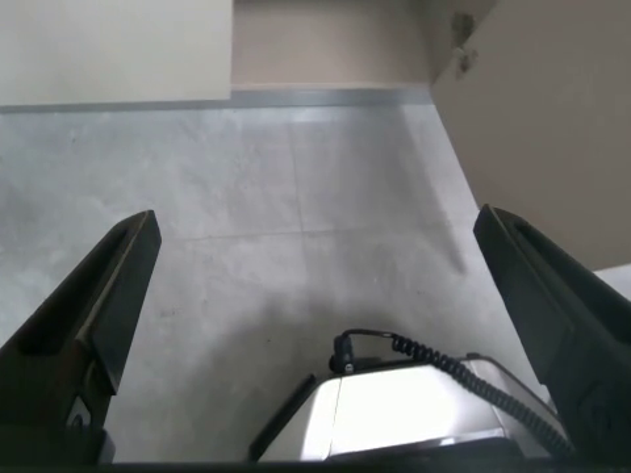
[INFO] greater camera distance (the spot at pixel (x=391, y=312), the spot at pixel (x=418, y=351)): the spot at pixel (x=391, y=312)
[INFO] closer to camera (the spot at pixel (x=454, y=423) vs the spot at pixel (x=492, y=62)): the spot at pixel (x=454, y=423)
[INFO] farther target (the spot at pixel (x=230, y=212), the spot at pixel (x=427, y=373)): the spot at pixel (x=230, y=212)
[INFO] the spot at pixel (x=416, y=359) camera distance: 21 inches
